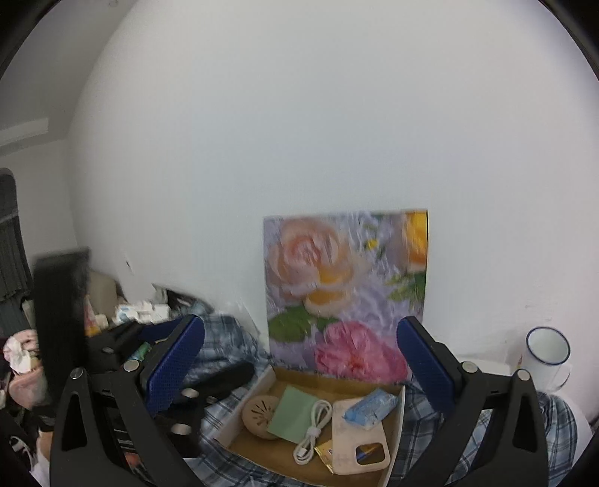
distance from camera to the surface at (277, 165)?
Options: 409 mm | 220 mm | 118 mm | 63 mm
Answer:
409 mm
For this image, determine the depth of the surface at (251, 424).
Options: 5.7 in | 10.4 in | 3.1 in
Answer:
10.4 in
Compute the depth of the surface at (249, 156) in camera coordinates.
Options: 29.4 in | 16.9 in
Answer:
16.9 in
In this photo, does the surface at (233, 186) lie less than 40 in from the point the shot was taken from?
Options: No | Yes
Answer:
Yes
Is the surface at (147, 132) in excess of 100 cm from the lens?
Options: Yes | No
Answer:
No
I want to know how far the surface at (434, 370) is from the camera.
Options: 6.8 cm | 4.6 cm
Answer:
6.8 cm
